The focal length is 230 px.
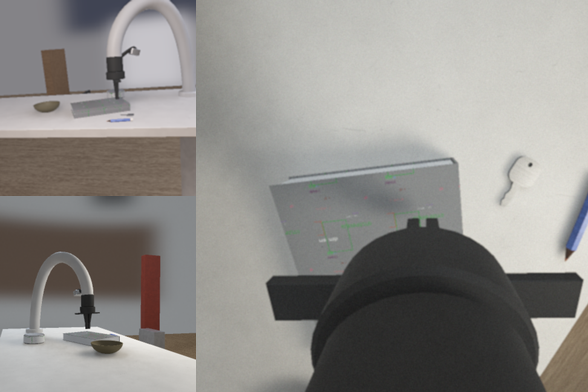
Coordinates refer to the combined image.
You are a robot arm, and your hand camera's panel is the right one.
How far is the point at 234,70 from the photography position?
192 mm

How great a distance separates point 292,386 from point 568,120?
16.36 inches

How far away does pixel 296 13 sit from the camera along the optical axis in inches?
6.85

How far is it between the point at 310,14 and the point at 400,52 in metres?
0.068

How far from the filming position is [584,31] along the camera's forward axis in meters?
0.153

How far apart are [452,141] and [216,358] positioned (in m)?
0.359

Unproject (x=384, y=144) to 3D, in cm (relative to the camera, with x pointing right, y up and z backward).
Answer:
(-0.5, 4.3, -19.6)

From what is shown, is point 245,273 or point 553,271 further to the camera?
point 245,273

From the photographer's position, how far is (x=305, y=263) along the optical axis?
207mm

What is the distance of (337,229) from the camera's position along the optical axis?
0.193 metres

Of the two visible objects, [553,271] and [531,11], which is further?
[553,271]

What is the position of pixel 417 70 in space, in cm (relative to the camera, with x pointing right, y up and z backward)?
(2.0, 9.6, -17.5)

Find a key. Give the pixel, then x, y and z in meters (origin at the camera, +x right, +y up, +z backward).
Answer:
(520, 177), at (0.112, 0.016, -0.187)

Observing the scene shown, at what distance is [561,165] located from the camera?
183 millimetres

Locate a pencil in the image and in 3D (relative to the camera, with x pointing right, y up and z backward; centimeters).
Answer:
(584, 214), at (17.3, -1.7, -18.7)

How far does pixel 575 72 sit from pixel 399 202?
0.169 metres

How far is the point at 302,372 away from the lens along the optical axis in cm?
29.2

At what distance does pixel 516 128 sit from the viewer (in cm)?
17.9
